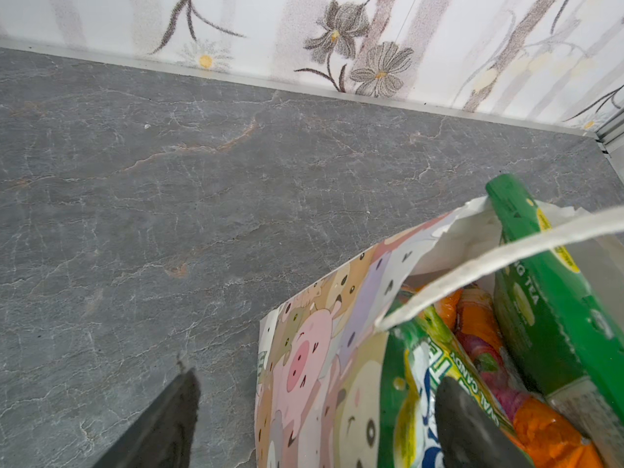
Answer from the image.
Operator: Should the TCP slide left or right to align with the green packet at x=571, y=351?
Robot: Right
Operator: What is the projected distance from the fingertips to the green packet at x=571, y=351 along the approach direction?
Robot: 17 millimeters
